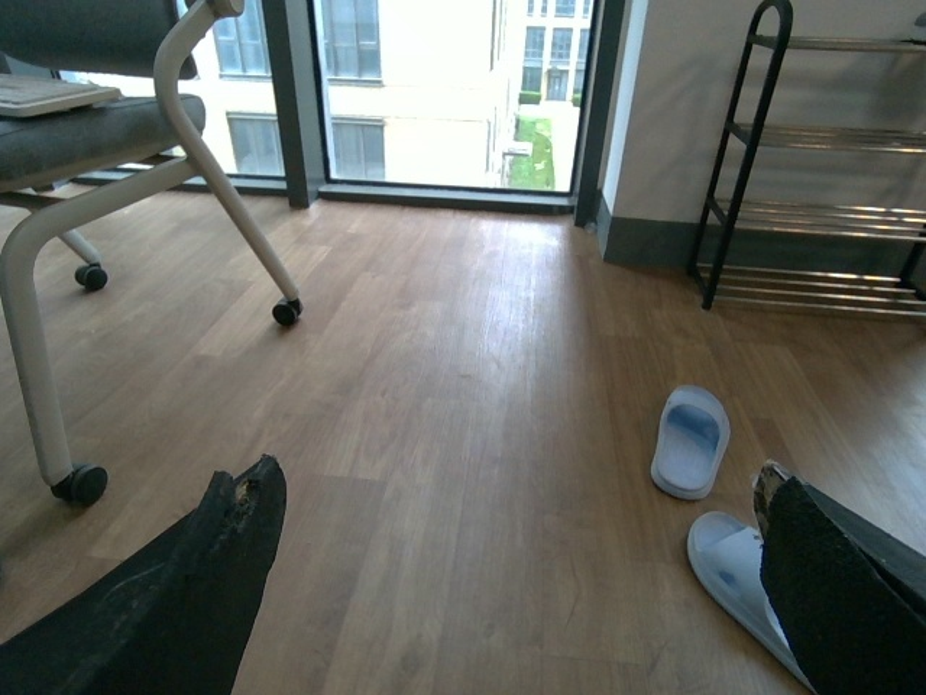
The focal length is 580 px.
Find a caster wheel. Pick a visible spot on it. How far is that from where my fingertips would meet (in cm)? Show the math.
Where the fingertips would meet: pixel (512, 477), depth ≈ 10.2 cm
Caster wheel: pixel (81, 488), depth ≈ 71.3 cm
Forward = object depth - fingertip depth = 71.3 - 10.2 = 61.1 cm
Right of the fingertips ≈ -48.3 cm
Down from the fingertips ≈ 14.4 cm
Total distance = √(forward² + right² + down²) = √(61.1² + (-48.3)² + 14.4²) = 79.2 cm
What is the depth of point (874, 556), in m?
0.07
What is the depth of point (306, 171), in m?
1.72
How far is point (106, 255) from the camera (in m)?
1.43
